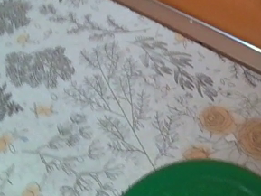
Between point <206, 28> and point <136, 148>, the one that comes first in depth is point <136, 148>.
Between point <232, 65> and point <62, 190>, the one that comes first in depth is point <62, 190>.
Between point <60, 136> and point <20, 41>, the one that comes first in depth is point <60, 136>.
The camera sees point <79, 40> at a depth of 38 centimeters.
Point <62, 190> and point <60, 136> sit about 5 centimeters from each other.
